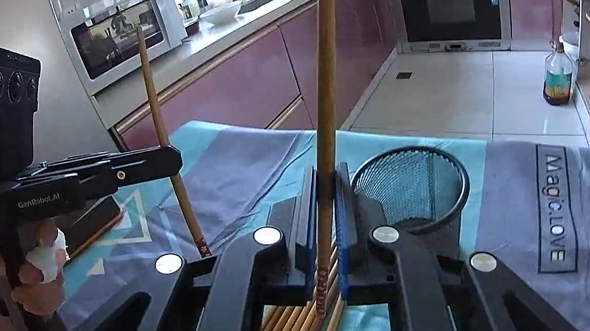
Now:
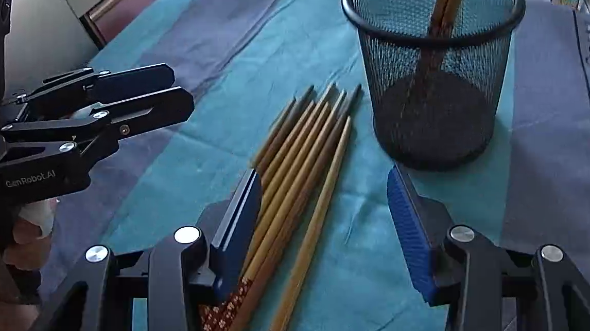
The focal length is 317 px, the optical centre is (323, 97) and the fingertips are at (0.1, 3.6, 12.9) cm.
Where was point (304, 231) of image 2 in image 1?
out of view
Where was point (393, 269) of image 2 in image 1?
out of view
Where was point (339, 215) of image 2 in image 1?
[347, 324]
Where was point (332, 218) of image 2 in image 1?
[342, 327]
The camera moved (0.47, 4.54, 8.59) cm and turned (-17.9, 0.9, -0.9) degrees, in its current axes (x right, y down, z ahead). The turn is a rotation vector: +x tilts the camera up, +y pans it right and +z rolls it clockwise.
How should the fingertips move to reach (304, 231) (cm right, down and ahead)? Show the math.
Match in image 1: out of view, so can't triangulate
Depth by eye: about 16.7 cm
Right of the camera: about -1.1 cm
Down from the camera: about 7.6 cm
From the fingertips = (right, down, depth) - fingertips = (-1.1, 7.6, 16.7) - (0.1, 3.6, 12.9) = (-1.2, 4.0, 3.8) cm
Would the fingertips close on that exact spot? no
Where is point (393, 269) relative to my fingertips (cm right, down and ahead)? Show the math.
Match in image 1: out of view, so can't triangulate
Depth by eye: about 14.1 cm
Right of the camera: about 3.5 cm
Down from the camera: about 8.7 cm
From the fingertips = (right, down, depth) - fingertips = (3.5, 8.7, 14.1) - (0.1, 3.6, 12.9) = (3.4, 5.1, 1.2) cm
Would the fingertips close on that exact spot? no
